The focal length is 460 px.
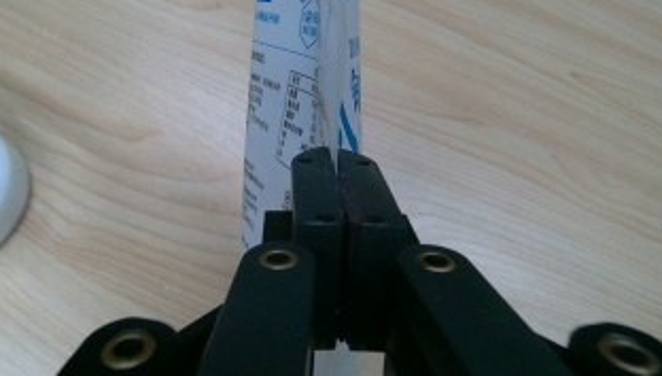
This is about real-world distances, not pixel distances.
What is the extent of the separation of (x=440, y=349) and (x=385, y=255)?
0.076 feet

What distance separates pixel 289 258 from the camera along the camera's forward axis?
75mm

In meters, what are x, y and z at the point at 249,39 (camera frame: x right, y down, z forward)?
(-0.051, -0.092, 0.280)

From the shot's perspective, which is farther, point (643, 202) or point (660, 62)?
point (660, 62)

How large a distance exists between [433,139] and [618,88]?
12.7 cm

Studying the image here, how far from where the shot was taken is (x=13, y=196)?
216 mm

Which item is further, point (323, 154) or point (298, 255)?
point (323, 154)

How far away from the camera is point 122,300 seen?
0.220 meters

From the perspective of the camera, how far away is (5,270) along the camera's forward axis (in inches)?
8.56

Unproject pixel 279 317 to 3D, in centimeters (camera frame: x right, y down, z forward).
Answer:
(-0.7, 1.7, 6.1)

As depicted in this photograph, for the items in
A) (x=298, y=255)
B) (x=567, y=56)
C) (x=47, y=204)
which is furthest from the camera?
(x=567, y=56)

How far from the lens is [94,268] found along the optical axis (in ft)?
0.733

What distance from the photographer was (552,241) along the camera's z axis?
0.259m

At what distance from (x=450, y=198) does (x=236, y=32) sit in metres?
0.162

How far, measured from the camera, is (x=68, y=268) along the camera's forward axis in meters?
0.222

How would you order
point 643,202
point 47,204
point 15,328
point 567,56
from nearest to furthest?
point 15,328 < point 47,204 < point 643,202 < point 567,56

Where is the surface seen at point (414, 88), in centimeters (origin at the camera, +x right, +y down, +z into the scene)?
(5.0, -6.0, 28.2)

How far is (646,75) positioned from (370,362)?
9.84 inches

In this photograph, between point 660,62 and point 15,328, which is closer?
point 15,328

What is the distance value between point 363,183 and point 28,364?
20.1 cm

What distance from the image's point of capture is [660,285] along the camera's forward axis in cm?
25.7

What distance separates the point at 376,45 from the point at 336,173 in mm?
198

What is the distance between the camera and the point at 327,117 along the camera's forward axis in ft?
0.454
